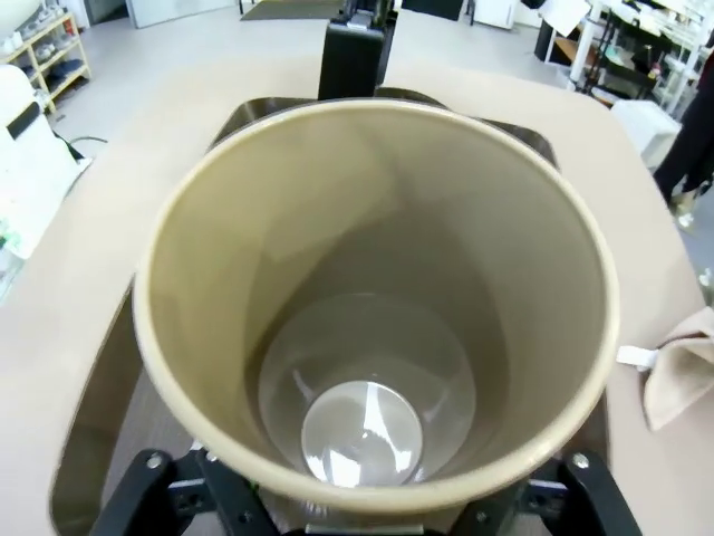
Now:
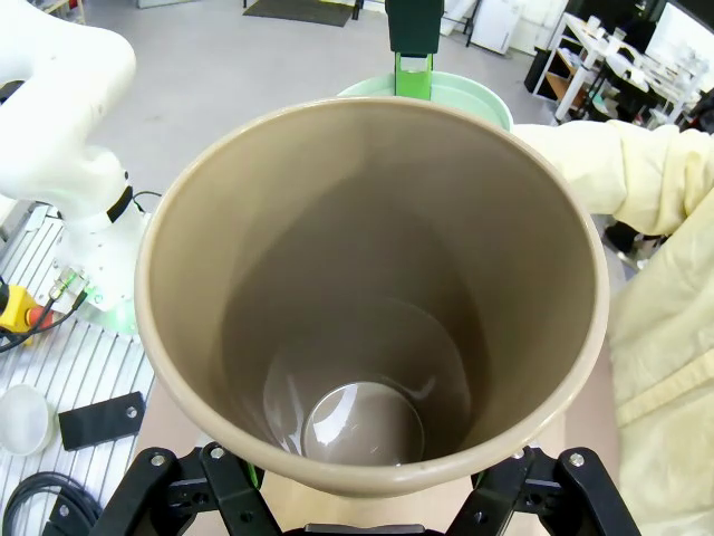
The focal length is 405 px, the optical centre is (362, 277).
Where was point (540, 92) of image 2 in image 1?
[552, 59]
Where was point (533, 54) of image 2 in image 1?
[539, 25]
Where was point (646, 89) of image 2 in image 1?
[658, 34]
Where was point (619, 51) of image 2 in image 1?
[624, 3]
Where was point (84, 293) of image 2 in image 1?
[3, 239]
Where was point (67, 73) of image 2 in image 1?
out of view
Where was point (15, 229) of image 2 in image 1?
out of view
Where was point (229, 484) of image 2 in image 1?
on the gripper
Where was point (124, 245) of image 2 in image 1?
[34, 172]
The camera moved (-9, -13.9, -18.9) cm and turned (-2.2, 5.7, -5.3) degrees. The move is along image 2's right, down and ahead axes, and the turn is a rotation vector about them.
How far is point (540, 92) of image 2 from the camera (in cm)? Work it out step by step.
In image 1: (552, 59)
Lens distortion: too large to triangulate
Depth: about 278.4 cm
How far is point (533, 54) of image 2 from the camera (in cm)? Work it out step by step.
In image 1: (539, 25)
Lens distortion: too large to triangulate
Depth: about 329.9 cm
